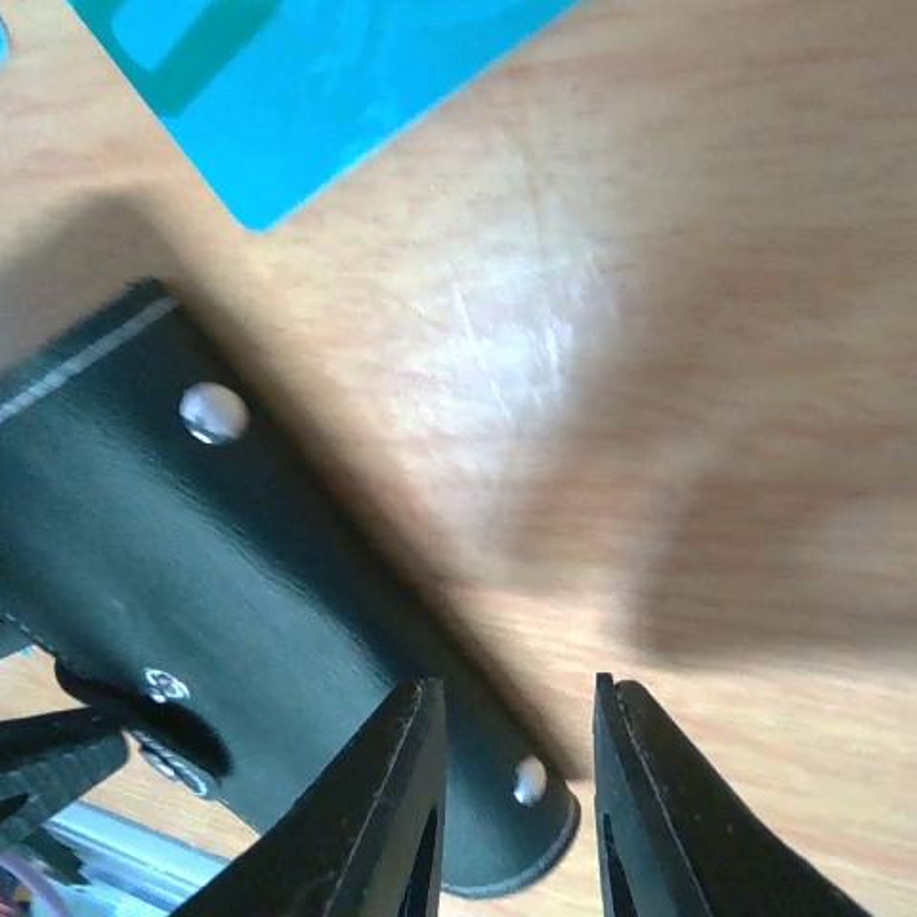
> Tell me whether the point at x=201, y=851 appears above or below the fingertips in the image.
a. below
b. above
a.
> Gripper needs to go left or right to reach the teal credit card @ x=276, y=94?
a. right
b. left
b.
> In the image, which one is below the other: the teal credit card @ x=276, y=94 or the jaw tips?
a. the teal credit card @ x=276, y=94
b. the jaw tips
b.
